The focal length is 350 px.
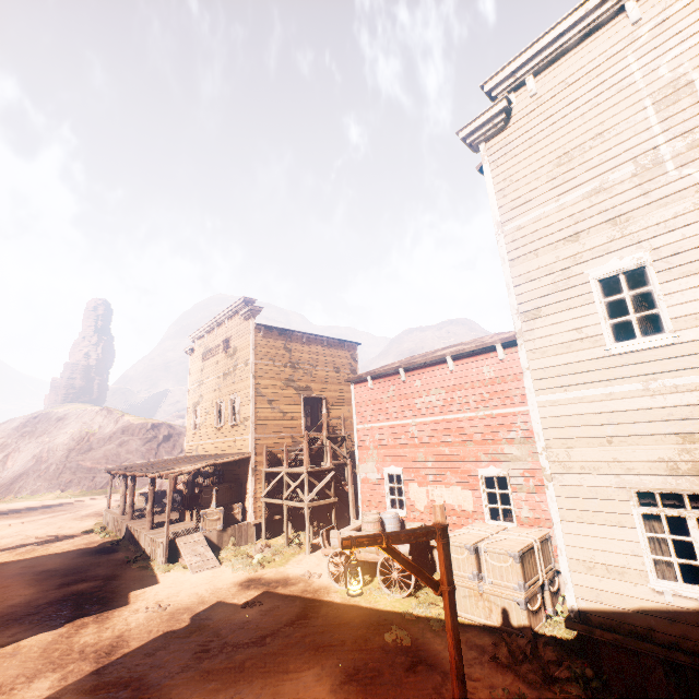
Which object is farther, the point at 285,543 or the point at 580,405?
the point at 285,543

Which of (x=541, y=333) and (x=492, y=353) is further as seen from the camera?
(x=492, y=353)

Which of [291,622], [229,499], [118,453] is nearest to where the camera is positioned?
[291,622]

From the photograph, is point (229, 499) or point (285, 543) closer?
point (285, 543)

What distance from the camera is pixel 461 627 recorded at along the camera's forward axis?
8266 mm

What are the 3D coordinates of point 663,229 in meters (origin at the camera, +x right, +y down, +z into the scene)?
(5.48, -2.09, 6.10)

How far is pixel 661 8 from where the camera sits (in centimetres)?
652

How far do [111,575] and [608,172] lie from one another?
20030 millimetres

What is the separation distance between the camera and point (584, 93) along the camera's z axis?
733 centimetres

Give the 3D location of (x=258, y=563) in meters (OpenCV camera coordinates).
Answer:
(-3.54, 8.29, 13.56)

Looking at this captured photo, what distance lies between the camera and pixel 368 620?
8.87 m

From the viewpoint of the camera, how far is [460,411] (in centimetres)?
1170

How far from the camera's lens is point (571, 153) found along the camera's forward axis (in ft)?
24.2

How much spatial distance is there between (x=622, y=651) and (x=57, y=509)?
4346 centimetres

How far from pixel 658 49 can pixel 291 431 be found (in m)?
18.9

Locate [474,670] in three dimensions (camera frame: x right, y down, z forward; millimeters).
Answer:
(2417, 6195, 6754)

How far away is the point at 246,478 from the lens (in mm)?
17828

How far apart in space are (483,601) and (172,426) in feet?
207

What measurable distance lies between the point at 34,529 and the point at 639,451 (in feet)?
111

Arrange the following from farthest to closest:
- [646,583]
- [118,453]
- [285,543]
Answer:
1. [118,453]
2. [285,543]
3. [646,583]

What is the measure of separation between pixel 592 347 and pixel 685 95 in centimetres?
461

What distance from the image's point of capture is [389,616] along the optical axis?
355 inches

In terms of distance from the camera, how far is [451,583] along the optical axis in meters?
5.12
